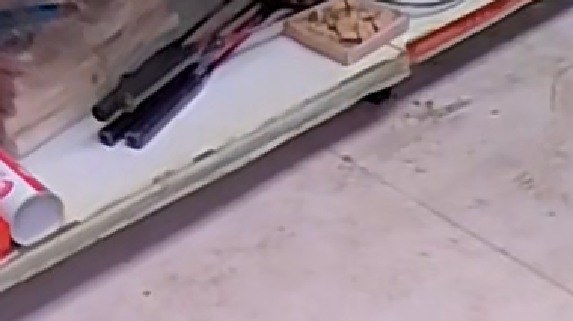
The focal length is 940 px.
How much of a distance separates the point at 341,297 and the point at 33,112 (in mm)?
407

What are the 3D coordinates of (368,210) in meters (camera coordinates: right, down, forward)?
(0.104, 0.063, 1.199)

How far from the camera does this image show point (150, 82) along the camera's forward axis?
1088mm

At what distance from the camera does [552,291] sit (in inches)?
42.27

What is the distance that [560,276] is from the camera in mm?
1094

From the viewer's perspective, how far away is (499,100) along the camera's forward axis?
139.7cm

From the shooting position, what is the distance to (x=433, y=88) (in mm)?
1415

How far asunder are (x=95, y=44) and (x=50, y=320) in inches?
12.84

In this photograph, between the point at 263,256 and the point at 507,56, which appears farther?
the point at 507,56

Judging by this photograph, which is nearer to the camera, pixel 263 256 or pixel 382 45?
pixel 263 256

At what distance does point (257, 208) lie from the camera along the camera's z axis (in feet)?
3.925

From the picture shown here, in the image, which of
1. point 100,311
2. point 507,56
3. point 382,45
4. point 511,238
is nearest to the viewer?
point 100,311

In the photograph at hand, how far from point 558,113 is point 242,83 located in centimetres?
48.7

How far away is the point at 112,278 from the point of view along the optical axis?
1.071m

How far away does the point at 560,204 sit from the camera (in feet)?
3.962

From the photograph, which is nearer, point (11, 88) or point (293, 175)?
point (11, 88)

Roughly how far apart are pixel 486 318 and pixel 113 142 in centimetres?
46.8

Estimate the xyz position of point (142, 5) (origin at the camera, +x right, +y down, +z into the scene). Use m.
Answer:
(-0.186, -0.200, 1.212)

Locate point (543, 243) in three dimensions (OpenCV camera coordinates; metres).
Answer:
(0.311, 0.100, 1.143)

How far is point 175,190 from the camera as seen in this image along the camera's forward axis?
1.076 meters

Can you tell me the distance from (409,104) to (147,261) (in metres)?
0.491

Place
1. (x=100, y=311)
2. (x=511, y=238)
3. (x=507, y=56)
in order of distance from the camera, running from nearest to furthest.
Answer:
1. (x=100, y=311)
2. (x=511, y=238)
3. (x=507, y=56)

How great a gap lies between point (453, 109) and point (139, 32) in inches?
18.43
